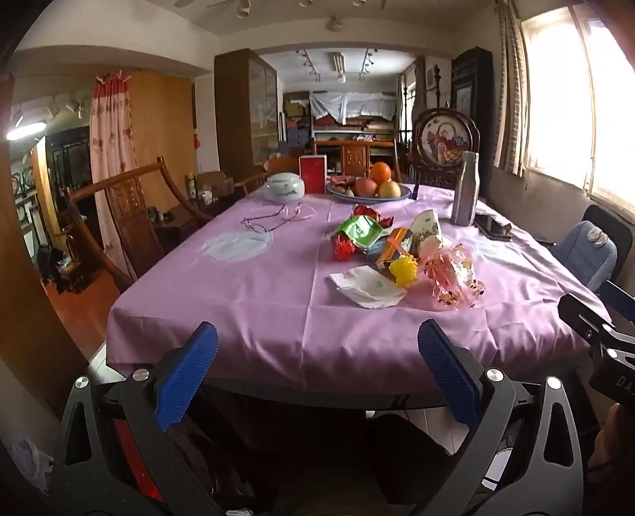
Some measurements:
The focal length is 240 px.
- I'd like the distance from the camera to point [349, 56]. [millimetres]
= 2831
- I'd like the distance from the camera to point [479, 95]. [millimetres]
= 1410
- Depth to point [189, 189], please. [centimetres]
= 229.7
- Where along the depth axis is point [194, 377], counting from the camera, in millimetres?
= 80
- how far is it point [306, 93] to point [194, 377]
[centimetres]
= 577.1
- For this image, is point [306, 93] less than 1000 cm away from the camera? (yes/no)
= yes
